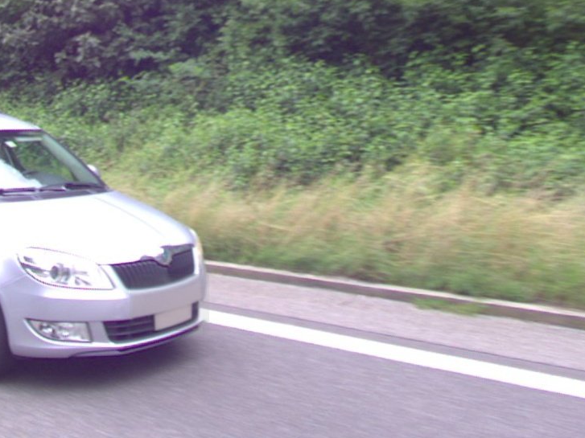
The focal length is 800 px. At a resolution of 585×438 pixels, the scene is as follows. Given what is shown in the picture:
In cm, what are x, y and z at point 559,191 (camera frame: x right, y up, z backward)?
(252, 29, -847)

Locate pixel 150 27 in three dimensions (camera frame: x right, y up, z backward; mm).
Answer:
(-2405, 3165, -13362)

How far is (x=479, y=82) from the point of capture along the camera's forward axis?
10537 millimetres

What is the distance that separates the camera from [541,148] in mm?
9391

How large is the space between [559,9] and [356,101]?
250 cm

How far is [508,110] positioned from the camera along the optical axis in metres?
10.1

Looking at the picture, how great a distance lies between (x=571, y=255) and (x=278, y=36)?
253 inches

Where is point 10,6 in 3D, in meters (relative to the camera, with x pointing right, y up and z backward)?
(-5.00, 3.65, -13.45)

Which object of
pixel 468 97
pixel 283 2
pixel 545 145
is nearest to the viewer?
pixel 545 145

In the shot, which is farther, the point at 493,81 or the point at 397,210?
the point at 493,81

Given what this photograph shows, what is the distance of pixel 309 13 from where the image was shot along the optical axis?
1134cm

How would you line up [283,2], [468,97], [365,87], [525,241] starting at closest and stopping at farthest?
[525,241], [468,97], [365,87], [283,2]

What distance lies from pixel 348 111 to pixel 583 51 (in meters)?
2.86

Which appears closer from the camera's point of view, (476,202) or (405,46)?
(476,202)

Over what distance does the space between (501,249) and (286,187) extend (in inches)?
127

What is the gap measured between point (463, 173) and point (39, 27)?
8.25 metres

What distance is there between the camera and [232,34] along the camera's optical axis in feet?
41.0

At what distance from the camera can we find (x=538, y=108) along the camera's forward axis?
9.86 meters

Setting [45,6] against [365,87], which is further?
[45,6]

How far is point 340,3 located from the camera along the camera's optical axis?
11.1m

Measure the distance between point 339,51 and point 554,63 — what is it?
9.46ft

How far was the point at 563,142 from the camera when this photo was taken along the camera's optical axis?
30.2ft

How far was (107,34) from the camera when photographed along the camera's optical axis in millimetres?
13909
